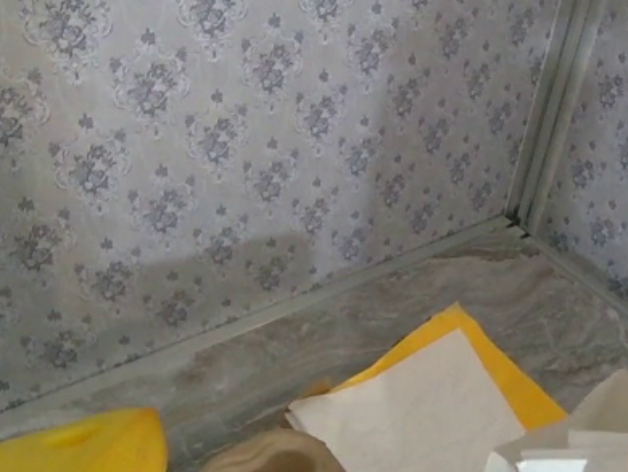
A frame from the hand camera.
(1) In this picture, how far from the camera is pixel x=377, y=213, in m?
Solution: Depth: 0.808 meters.
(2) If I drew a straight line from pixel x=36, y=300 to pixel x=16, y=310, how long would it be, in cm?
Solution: Looks like 1.7 centimeters.
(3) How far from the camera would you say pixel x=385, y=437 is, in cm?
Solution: Around 58.4 centimeters.
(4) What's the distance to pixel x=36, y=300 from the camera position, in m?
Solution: Close to 0.616 meters.
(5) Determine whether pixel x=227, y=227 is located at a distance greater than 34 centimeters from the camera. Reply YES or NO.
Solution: YES
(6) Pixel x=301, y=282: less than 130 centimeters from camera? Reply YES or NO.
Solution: YES
